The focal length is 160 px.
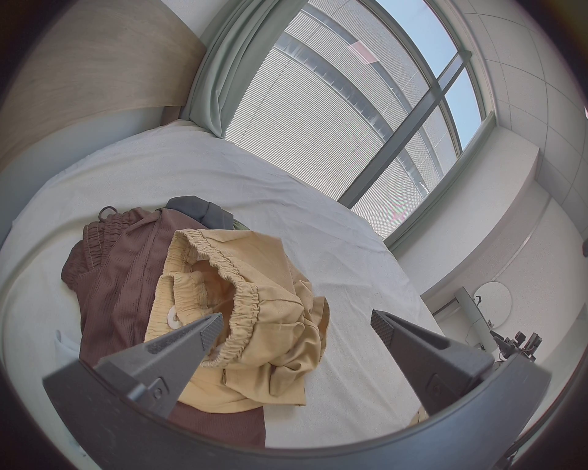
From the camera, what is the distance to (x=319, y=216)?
32.79 inches

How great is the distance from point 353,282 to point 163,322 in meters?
0.546

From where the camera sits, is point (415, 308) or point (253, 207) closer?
point (253, 207)

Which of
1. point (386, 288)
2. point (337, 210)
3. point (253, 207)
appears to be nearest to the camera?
point (253, 207)

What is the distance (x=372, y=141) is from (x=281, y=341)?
167.0cm

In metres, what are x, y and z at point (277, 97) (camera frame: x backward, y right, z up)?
(-0.865, -0.109, 0.943)

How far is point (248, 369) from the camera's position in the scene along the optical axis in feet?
0.510

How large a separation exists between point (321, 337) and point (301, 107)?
4.299ft

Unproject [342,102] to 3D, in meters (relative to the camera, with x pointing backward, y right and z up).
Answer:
(-0.975, 0.378, 1.033)

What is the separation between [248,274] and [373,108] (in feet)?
5.267

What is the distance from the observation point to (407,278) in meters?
1.122

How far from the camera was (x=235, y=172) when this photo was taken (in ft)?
1.981

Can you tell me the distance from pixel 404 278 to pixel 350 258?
2.412 ft

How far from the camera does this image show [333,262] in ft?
1.844

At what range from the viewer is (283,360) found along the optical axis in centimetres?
17.9

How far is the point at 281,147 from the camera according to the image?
113.2 cm

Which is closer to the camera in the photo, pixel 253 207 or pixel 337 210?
pixel 253 207

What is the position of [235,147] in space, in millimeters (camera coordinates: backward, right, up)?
(-887, -362, 550)

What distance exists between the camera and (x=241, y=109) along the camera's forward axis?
0.862 metres

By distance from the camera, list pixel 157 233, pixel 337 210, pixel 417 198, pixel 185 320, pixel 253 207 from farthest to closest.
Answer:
pixel 417 198
pixel 337 210
pixel 253 207
pixel 157 233
pixel 185 320

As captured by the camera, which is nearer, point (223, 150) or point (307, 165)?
point (223, 150)

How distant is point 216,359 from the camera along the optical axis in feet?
0.350

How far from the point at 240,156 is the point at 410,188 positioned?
1846mm
